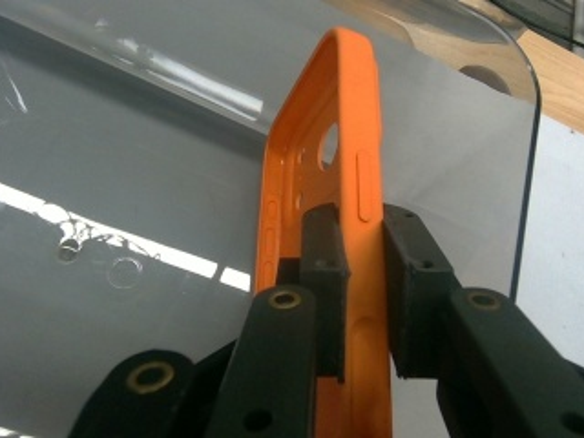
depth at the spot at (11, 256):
15 cm
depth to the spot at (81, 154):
17 cm
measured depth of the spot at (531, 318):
19 cm
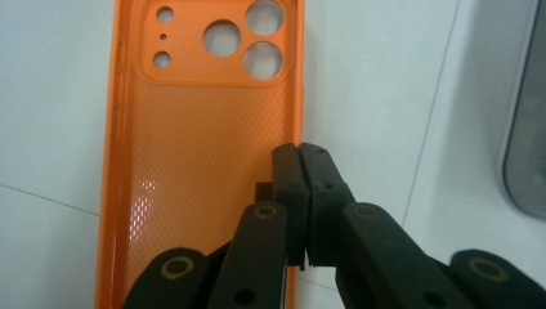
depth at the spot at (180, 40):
11 cm
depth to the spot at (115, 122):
10 cm
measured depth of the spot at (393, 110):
13 cm
